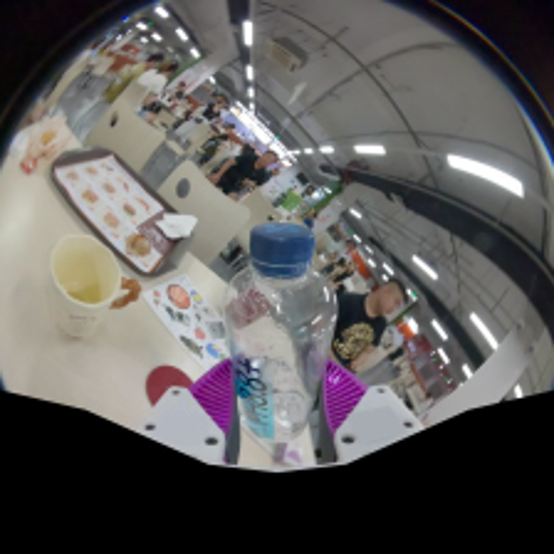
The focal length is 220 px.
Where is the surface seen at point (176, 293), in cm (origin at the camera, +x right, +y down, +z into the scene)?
(-20.2, 3.4, 39.6)

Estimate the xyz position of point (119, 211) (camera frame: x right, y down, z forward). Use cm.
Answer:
(-34.1, -13.9, 35.5)

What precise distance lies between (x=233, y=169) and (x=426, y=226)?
4.490m

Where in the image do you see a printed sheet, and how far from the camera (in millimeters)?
(112, 199), 347 millimeters

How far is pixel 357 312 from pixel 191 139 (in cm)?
309.2

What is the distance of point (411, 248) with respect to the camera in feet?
18.160

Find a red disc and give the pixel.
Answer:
[166, 384]

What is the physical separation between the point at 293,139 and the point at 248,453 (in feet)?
27.711

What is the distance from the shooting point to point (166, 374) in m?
0.262

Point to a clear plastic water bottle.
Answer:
(280, 322)

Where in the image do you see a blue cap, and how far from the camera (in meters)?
(283, 246), 0.083 meters

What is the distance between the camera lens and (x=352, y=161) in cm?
566.6

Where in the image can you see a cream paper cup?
(82,273)

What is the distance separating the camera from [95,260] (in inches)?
7.25

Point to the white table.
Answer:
(100, 347)

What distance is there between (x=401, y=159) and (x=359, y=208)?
10.758 feet

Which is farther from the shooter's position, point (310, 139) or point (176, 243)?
point (310, 139)

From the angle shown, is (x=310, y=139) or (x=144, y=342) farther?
(x=310, y=139)

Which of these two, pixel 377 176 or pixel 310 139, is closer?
pixel 377 176

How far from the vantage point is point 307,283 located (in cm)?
9.4

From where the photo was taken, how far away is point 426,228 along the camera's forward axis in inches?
166.13

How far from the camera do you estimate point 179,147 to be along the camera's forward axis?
204.9 cm

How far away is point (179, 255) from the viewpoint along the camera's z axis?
42.3cm
